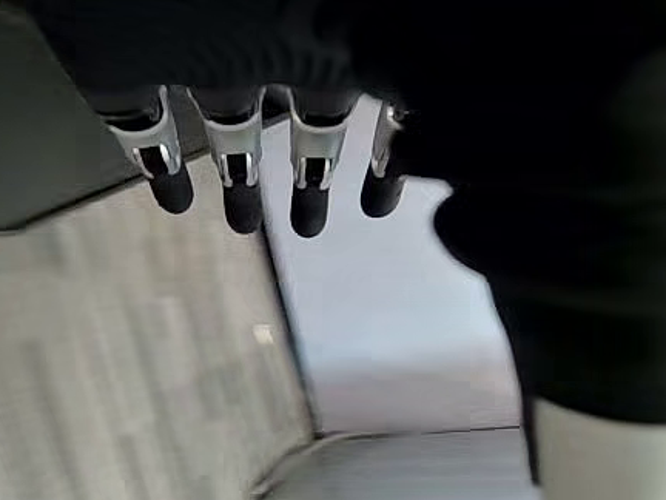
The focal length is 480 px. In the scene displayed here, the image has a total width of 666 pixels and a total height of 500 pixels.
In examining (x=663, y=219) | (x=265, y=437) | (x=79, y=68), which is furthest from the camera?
(x=265, y=437)

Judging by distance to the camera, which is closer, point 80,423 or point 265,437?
point 80,423

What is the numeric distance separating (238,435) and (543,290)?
120.2 centimetres

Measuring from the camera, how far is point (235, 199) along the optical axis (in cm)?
17.0

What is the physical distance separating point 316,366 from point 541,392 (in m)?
1.535

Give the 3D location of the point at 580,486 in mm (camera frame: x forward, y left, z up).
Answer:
(81, -40, -39)

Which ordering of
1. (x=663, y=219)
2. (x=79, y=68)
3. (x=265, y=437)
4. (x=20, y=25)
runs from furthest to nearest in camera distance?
1. (x=265, y=437)
2. (x=20, y=25)
3. (x=79, y=68)
4. (x=663, y=219)

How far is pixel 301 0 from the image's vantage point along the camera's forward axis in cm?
6.5

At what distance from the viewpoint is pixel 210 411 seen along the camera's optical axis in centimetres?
107.4

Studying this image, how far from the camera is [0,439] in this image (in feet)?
2.075

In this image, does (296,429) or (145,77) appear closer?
(145,77)

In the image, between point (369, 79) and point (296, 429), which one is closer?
point (369, 79)

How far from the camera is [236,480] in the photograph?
1089 mm

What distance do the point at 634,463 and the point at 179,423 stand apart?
102.6cm

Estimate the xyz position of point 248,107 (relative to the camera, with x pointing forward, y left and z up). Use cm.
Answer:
(12.5, 2.2, 3.6)

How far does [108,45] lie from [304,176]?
9.5cm

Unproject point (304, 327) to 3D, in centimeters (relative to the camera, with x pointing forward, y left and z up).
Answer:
(156.6, 9.7, -25.9)

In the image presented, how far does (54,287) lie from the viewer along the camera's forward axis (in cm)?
79.8

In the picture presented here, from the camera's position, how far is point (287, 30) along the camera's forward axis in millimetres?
71

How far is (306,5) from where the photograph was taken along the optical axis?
0.216 ft

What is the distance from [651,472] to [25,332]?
852mm

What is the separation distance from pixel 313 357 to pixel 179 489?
71.0cm

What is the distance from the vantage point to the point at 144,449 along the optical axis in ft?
2.835
